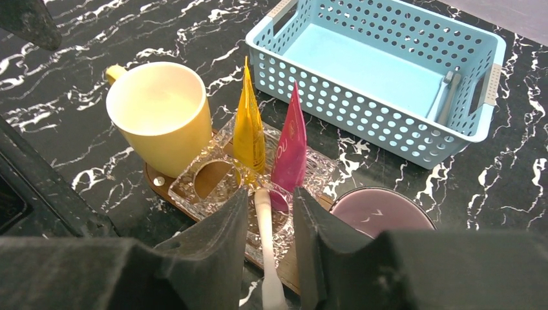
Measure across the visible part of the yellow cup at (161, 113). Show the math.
True span ≈ 8.1 cm
Endpoints: (128, 143), (201, 78)
Span in the image = √((201 − 128)² + (143 − 78)²) = 98 px
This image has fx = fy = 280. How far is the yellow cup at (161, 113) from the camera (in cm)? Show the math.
Depth = focal length × true span / span in the image = 280 × 8.1 / 98 = 23.1 cm
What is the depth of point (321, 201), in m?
0.30
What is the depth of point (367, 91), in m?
0.42
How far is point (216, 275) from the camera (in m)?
0.06
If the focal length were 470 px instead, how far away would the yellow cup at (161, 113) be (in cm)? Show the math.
Depth = focal length × true span / span in the image = 470 × 8.1 / 98 = 38.8 cm
